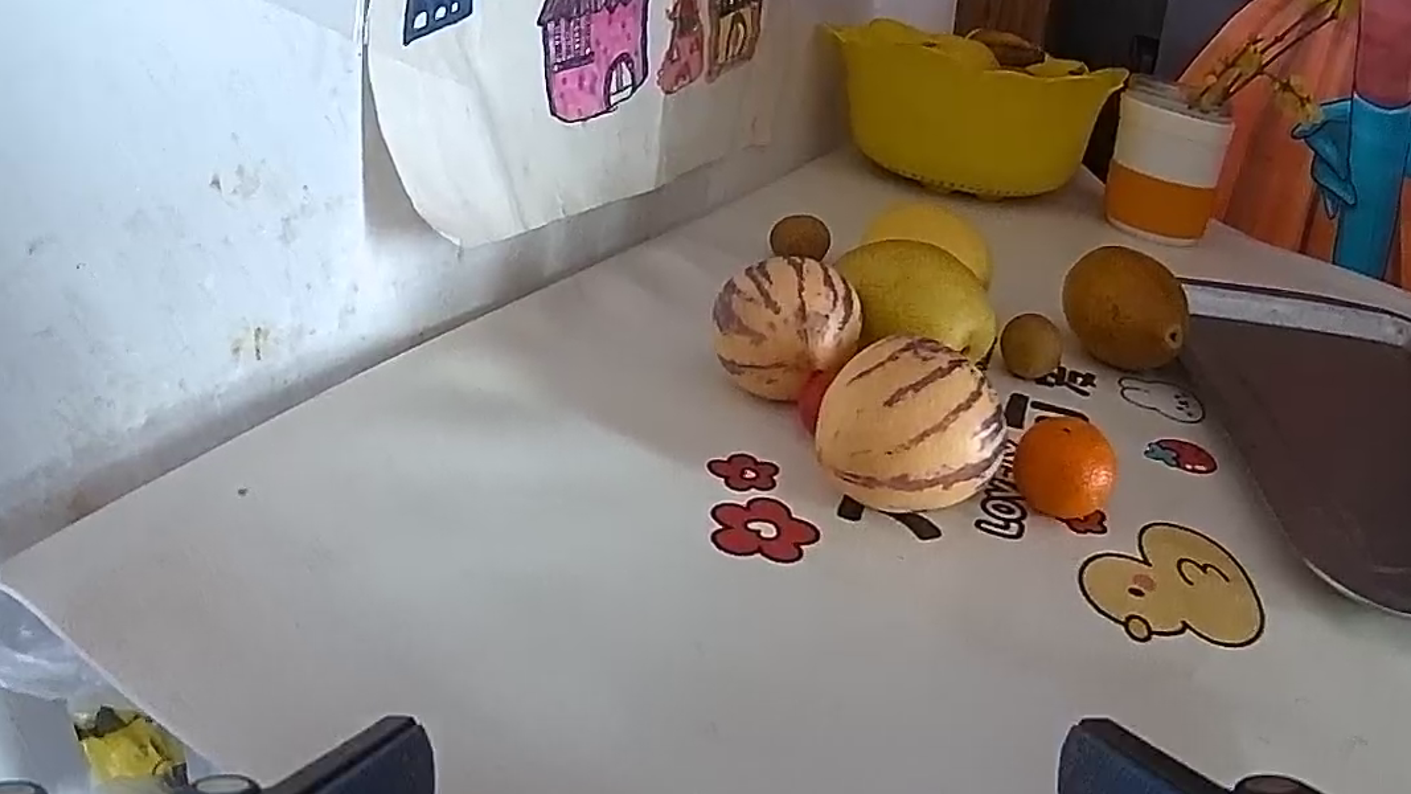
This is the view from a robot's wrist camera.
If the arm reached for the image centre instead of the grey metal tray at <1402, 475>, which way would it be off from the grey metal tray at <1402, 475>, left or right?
left
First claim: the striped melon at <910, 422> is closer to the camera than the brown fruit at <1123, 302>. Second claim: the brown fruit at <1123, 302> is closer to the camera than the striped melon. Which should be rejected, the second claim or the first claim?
the second claim
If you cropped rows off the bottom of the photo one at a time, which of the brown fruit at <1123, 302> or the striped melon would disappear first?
the striped melon
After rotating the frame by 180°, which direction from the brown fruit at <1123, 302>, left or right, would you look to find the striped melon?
right
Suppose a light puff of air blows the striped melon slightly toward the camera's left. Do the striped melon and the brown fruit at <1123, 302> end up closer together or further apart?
further apart
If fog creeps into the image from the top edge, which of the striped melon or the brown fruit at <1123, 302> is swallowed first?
the brown fruit
